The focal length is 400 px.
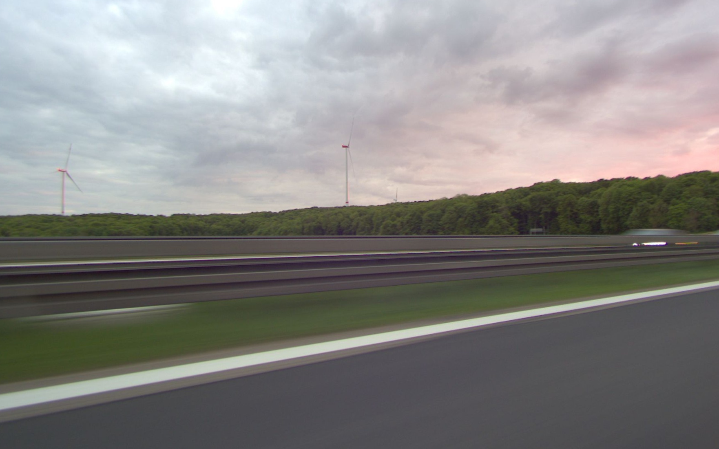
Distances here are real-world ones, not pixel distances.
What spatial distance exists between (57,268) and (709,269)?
16767 millimetres

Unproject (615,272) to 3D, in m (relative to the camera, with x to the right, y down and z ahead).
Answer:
(6.49, 1.17, 10.24)

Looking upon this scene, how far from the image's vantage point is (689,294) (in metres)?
8.65

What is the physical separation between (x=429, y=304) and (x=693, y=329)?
374cm

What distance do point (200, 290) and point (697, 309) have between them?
8278 mm

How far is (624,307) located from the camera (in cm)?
728

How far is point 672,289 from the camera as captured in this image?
9.27 m

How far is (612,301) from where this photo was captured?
777cm

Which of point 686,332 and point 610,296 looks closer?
point 686,332

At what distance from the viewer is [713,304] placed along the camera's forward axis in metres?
7.70

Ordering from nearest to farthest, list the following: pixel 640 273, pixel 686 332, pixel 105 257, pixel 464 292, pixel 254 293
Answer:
pixel 105 257 < pixel 254 293 < pixel 686 332 < pixel 464 292 < pixel 640 273

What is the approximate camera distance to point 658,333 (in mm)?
5565

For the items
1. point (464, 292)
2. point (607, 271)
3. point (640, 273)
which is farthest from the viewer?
point (640, 273)

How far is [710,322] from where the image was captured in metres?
6.28

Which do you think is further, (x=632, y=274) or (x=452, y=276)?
(x=632, y=274)

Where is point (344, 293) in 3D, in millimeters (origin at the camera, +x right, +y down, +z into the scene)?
(-241, 1036, 6270)

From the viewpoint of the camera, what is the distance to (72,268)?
6.05 meters

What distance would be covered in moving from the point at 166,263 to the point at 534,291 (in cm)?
689

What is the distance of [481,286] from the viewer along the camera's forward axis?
27.3ft

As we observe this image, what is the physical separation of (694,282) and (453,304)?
25.9 ft

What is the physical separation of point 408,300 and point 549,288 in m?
3.66

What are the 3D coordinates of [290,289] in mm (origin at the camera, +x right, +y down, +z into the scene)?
(-930, 834, 5388)

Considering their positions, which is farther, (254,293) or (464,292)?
(464,292)
